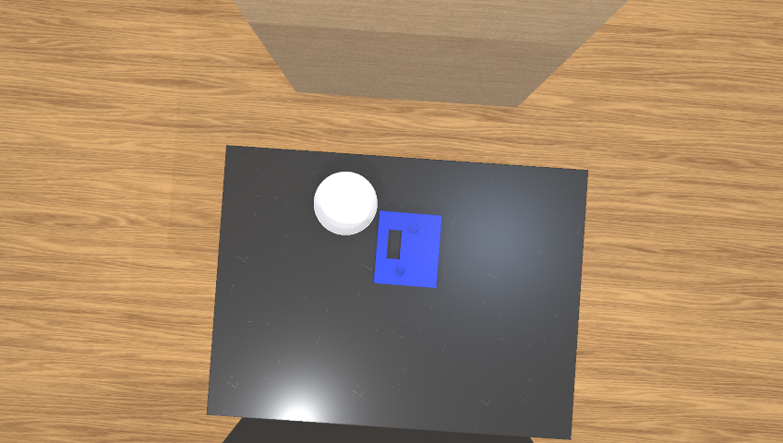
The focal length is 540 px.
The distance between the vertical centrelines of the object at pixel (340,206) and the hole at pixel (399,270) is 0.184 meters.
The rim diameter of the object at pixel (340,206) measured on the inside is 0.132 meters.
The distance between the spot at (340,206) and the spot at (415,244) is 0.179 meters.
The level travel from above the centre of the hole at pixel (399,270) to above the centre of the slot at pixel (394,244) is 0.057 meters.
